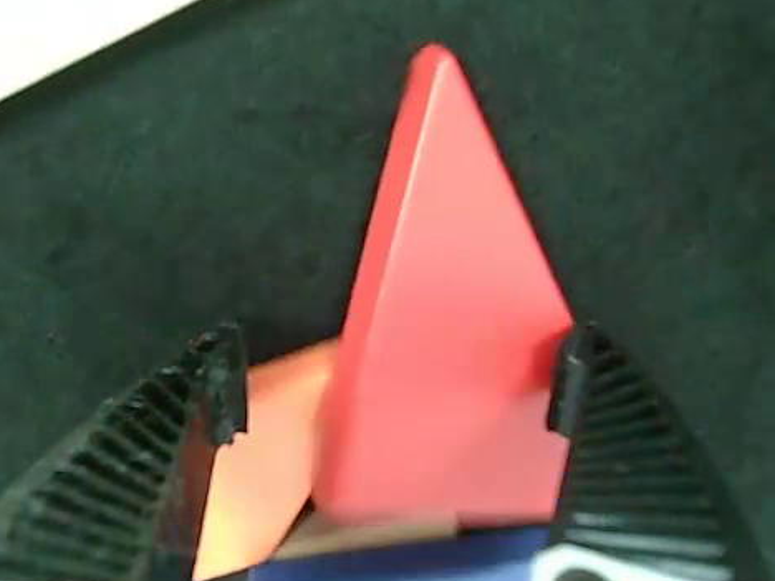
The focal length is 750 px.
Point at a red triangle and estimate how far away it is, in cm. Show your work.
Pixel: (434, 404)
Endpoints: (356, 280), (562, 298)
Span in the image = √((562 - 356)² + (298 - 280)²) = 207 px
True span ≈ 3.3 cm
Distance = focal length · true span / span in the image = 750 · 3.3 / 207 = 12.0 cm
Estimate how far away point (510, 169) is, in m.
0.11
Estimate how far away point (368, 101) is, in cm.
10.8
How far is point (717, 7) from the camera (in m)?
0.10
